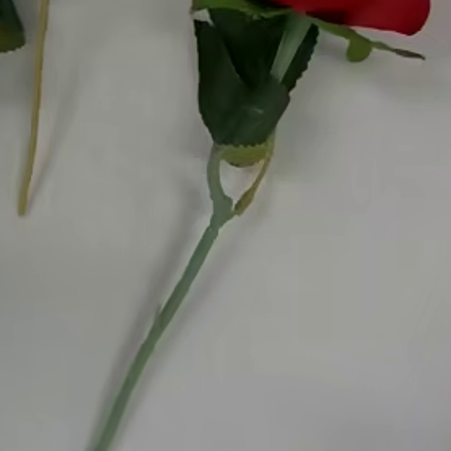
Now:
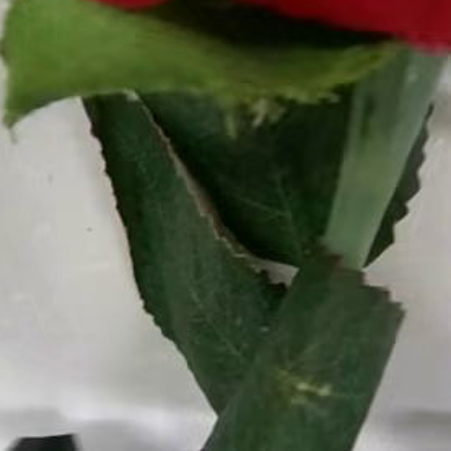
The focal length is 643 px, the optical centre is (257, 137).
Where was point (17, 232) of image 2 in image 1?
[157, 67]
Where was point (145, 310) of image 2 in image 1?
[201, 107]
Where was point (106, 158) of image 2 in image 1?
[198, 43]
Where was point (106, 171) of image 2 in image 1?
[196, 48]
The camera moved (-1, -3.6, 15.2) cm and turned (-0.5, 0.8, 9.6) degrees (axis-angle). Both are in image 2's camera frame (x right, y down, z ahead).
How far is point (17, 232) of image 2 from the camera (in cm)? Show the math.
In image 1: (157, 67)
Lens distortion: small
Corrected for the turn = (157, 67) rotated by (0.5, -0.8, -9.6) degrees = (137, 80)
Parallax in y = 80 - 232 = -152 px
Pixels from centre = 80 - 137 = -57 px
Depth = (focal length × move down - pixels from centre × move ahead) / parallax = (643 × (-3.6) - (-57) × 15.2) / (-152) = (-2314.8 - (-866.4)) / (-152) = -1448.4 / (-152) = 9.5 cm
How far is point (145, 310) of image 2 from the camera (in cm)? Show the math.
In image 1: (201, 107)
Lens distortion: small
Corrected for the turn = (201, 107) rotated by (0.5, -0.8, -9.6) degrees = (187, 112)
Parallax in y = 112 - 310 = -198 px
Pixels from centre = 112 - 137 = -25 px
Depth = (focal length × move down - pixels from centre × move ahead) / parallax = (643 × (-3.6) - (-25) × 15.2) / (-198) = (-2314.8 - (-380)) / (-198) = -1934.8 / (-198) = 9.8 cm
